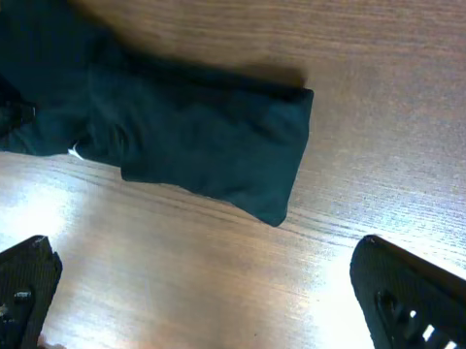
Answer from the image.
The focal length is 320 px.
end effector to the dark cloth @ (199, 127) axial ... 0.20 m.
